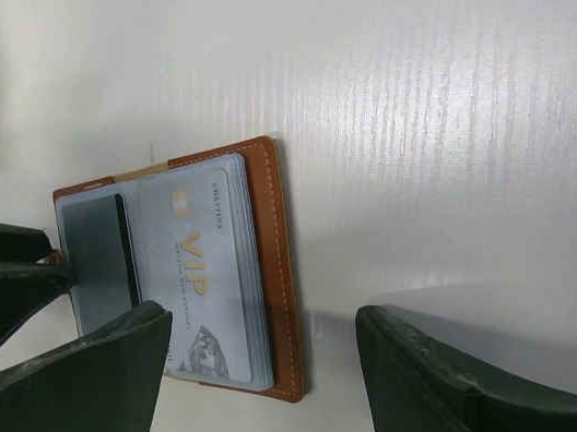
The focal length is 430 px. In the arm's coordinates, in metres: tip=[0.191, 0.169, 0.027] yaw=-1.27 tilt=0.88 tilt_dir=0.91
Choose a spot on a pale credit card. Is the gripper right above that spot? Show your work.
Pale credit card: at (187, 213)
Where the gripper would land: (284, 302)
Error right in the image ≈ -0.044 m
Error up in the image ≈ 0.031 m
Image right, in the arm's axes = (cos(yaw), sin(yaw)) = (cos(-1.27), sin(-1.27)) = (0.296, -0.955)
Image up, in the arm's axes = (-sin(yaw), cos(yaw)) = (0.955, 0.296)
Move = error right × image right + error up × image up = -0.044 × (0.296, -0.955) + 0.031 × (0.955, 0.296) = (0.017, 0.051) m
Goal = tip + move = (0.191, 0.169) + (0.017, 0.051) = (0.208, 0.220) m
Distance to move = √(0.017² + 0.051²) = 0.054 m
Lined up (within 0.02 m)? 0.054 ≥ 0.02, so no
